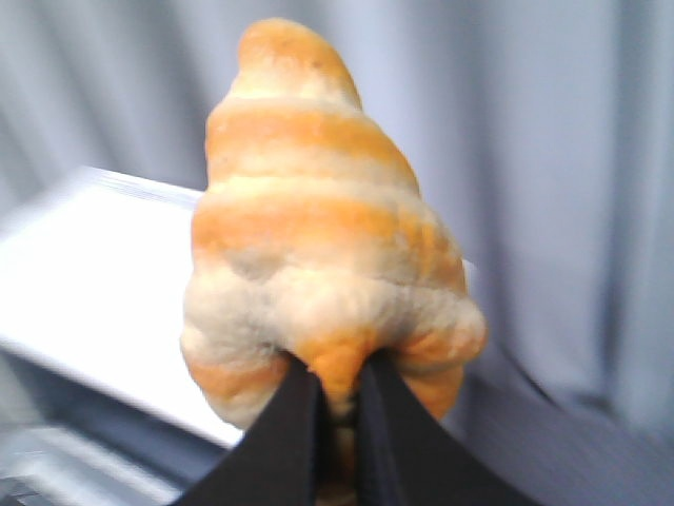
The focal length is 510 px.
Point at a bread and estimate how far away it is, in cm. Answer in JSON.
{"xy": [317, 233], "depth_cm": 9.8}
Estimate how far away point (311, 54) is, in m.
0.119
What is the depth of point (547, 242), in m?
0.474
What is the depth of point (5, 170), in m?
0.669
